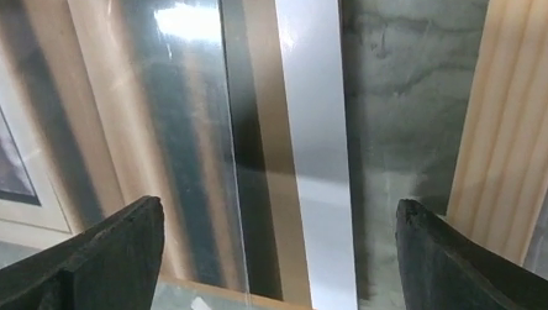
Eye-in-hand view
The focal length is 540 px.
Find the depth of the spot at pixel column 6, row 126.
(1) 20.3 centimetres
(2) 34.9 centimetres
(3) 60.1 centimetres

(1) 20.3 centimetres

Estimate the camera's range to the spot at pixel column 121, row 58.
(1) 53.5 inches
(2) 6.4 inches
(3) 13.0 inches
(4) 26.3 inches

(2) 6.4 inches

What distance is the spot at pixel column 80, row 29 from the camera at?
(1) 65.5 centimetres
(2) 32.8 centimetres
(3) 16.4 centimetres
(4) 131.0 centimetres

(3) 16.4 centimetres

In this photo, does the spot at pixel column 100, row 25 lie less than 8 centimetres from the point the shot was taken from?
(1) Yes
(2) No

(2) No

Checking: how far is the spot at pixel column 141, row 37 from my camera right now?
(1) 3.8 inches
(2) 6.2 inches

(2) 6.2 inches

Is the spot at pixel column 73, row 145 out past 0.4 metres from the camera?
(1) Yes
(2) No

(2) No

